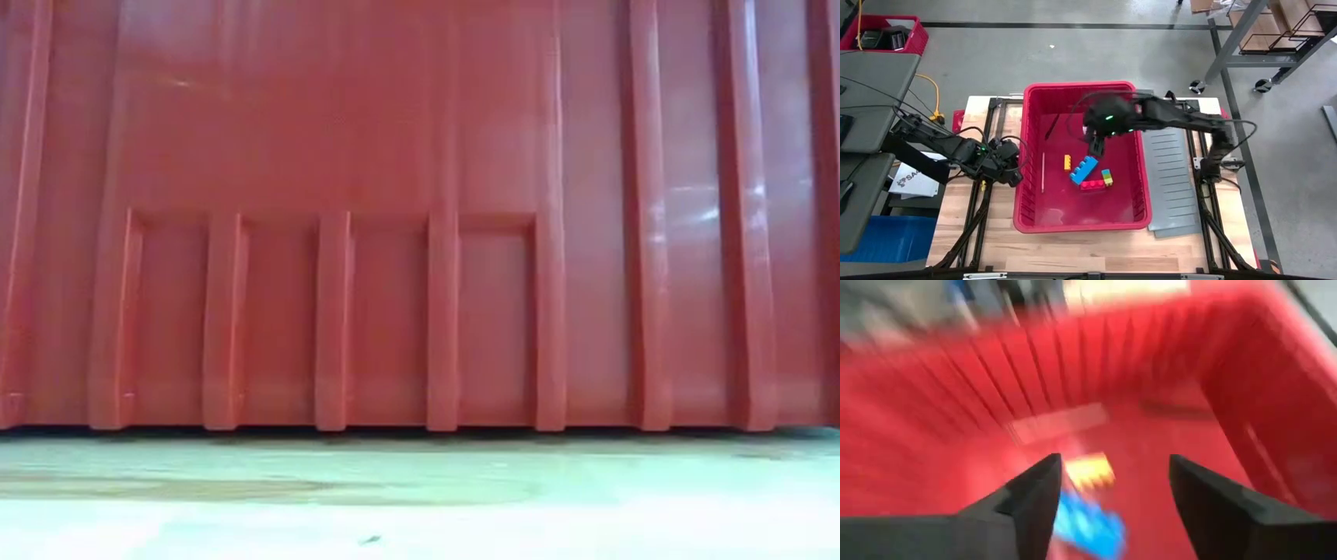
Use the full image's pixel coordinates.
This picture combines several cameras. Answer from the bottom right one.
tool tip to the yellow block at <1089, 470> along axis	25.8 cm
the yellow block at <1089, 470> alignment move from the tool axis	1.9 cm to the left; 16.5 cm down
